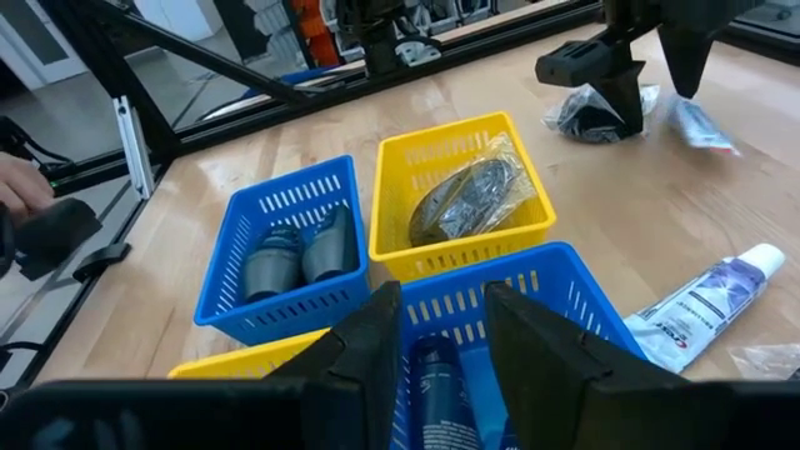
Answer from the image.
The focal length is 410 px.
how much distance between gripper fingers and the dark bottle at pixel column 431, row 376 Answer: 110 millimetres from the fingertips.
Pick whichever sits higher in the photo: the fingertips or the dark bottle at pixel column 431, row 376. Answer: In the photo, the fingertips appear higher than the dark bottle at pixel column 431, row 376.
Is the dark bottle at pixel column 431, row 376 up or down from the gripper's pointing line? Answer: Move down.
